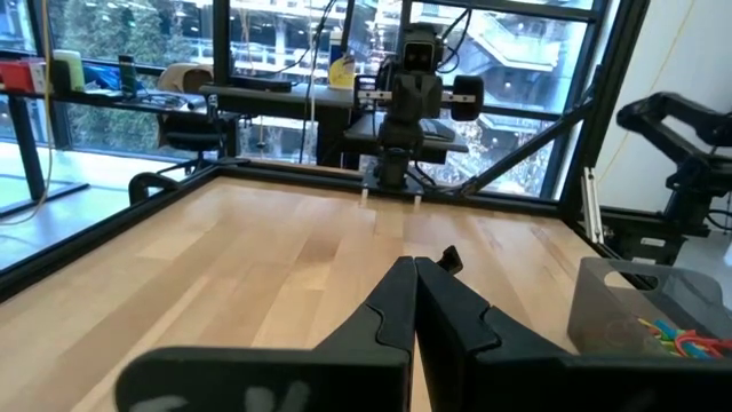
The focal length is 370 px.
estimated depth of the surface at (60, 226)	255cm
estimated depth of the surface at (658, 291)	39cm
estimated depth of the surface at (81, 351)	30cm
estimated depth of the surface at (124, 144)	349cm
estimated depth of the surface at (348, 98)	113cm
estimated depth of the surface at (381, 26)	260cm
